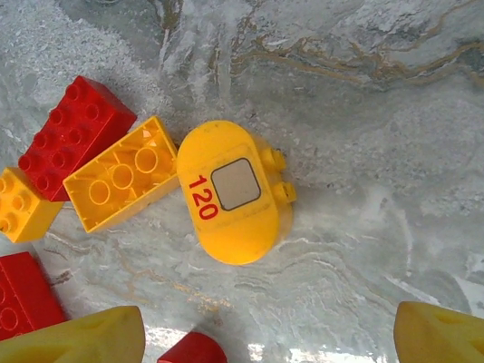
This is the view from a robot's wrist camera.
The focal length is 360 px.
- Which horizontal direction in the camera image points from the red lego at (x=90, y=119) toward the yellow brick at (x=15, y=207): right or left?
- left
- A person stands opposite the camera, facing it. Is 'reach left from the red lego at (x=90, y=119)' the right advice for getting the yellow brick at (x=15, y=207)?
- no
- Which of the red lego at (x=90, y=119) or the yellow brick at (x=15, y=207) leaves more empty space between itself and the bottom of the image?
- the red lego
